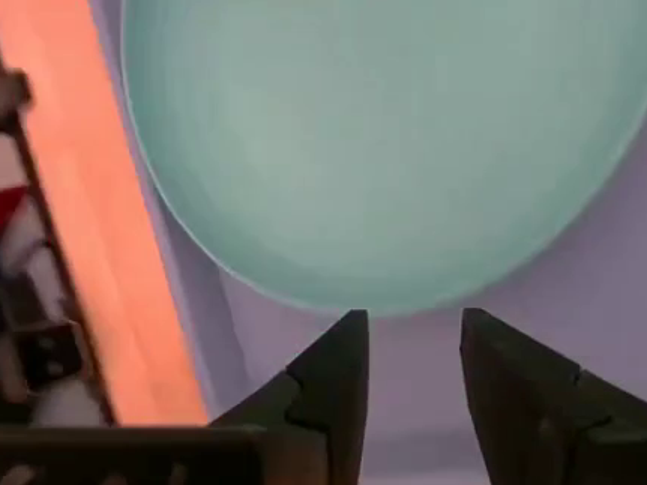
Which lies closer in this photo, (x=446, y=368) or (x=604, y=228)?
(x=604, y=228)

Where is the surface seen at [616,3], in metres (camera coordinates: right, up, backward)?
(0.106, 0.087, -0.166)

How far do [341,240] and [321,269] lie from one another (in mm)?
17

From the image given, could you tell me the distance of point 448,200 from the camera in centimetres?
21.5

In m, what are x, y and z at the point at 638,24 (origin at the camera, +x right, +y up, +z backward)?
(0.110, 0.076, -0.160)

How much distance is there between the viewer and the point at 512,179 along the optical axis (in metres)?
0.198

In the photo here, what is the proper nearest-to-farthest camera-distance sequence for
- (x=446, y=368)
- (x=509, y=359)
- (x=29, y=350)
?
(x=509, y=359) → (x=446, y=368) → (x=29, y=350)

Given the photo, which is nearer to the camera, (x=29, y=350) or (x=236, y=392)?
(x=236, y=392)

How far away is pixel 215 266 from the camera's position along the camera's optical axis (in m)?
0.292

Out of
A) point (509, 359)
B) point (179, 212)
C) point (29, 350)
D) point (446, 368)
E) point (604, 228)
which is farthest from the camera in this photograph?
point (29, 350)

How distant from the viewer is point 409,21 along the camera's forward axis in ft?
0.713

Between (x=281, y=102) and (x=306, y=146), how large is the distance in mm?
28

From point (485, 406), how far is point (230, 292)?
0.220 meters

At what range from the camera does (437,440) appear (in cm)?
22.8

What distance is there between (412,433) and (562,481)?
0.187 m

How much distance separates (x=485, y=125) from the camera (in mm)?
204

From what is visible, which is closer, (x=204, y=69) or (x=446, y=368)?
(x=446, y=368)

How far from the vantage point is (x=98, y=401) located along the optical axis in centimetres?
36.7

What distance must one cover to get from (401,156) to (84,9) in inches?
9.59

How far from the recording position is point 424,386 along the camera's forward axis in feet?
0.753

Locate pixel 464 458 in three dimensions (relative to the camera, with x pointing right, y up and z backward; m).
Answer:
(0.064, -0.098, -0.215)

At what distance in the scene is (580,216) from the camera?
0.618ft

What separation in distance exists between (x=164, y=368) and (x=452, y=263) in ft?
0.688
